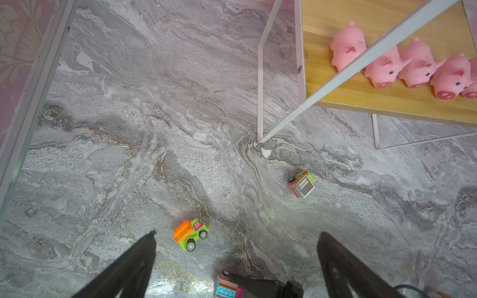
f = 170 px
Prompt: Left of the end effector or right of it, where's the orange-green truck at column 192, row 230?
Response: Left

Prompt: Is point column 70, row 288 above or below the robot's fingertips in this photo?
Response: Below

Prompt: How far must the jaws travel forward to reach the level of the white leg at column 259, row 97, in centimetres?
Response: About 28.9 cm

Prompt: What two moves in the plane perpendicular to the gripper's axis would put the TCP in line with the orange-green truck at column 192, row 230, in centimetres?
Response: Left 6.7 cm, then down 13.5 cm

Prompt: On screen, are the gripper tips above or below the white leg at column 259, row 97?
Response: Below

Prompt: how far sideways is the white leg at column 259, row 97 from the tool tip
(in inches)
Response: Right 1.8 in

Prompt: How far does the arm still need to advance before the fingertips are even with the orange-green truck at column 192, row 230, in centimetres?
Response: About 11.2 cm

